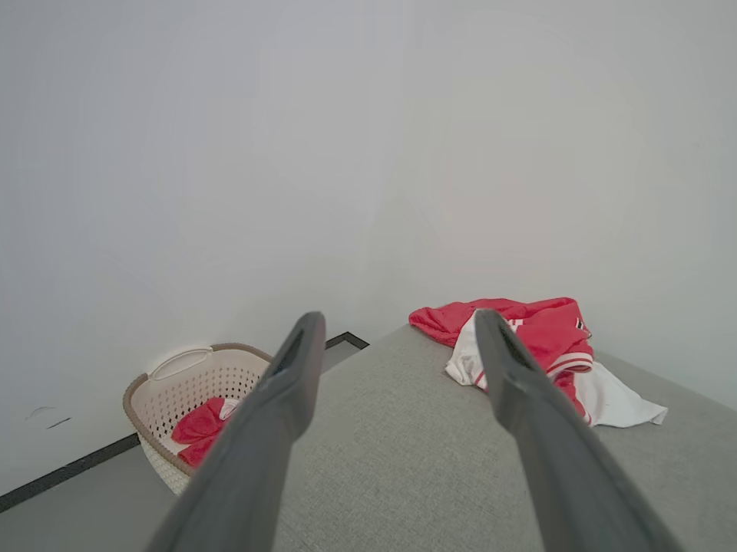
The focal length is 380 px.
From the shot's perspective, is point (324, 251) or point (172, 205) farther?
point (324, 251)

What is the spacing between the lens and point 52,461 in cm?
58.1

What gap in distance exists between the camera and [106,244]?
52.9cm

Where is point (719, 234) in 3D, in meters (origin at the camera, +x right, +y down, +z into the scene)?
(0.553, -0.065, 0.534)

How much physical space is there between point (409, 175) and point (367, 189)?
0.114 meters

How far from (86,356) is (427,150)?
688mm

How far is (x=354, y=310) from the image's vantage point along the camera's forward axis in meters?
1.021

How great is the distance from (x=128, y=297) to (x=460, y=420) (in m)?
0.503

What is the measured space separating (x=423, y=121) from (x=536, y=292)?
422 millimetres

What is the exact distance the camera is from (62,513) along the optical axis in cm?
54.4

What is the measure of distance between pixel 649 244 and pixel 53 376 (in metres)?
0.927

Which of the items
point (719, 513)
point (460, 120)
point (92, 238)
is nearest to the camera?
point (719, 513)

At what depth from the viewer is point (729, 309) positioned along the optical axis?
0.547 meters

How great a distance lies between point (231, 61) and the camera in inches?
21.76

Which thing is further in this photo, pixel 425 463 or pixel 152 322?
pixel 152 322

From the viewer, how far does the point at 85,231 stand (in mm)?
505

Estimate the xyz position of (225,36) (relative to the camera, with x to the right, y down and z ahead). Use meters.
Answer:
(-0.202, -0.339, 0.533)

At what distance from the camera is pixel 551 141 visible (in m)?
0.639

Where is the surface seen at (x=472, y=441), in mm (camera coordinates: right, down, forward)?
(96, 153, 342)

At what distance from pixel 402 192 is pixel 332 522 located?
2.246ft

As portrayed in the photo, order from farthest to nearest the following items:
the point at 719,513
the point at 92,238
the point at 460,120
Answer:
the point at 460,120
the point at 92,238
the point at 719,513

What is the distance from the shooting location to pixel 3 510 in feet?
1.750

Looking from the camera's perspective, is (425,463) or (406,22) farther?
(406,22)
